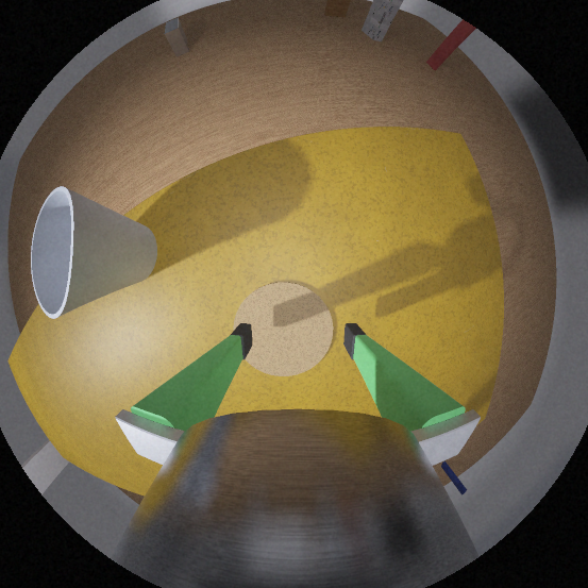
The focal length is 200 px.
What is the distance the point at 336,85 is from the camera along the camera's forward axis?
839 millimetres

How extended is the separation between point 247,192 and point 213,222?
0.04 meters

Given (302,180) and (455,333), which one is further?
(455,333)

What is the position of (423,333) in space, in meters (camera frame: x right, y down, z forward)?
(0.150, 0.046, 0.196)

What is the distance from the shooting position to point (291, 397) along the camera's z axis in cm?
19.8

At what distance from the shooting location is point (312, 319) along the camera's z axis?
0.597 ft

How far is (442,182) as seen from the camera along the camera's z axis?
172 millimetres

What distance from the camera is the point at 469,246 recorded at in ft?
0.61

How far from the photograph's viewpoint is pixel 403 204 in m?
0.17

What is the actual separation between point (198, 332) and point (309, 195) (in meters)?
0.17

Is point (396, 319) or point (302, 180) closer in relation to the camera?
point (302, 180)

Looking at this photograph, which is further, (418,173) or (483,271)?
(483,271)

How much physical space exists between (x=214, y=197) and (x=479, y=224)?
33.2 cm

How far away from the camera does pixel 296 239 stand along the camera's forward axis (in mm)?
175

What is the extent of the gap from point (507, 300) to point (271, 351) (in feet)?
7.61

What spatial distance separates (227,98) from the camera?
824 mm

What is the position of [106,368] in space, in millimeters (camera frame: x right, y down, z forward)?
(-267, 107, 183)
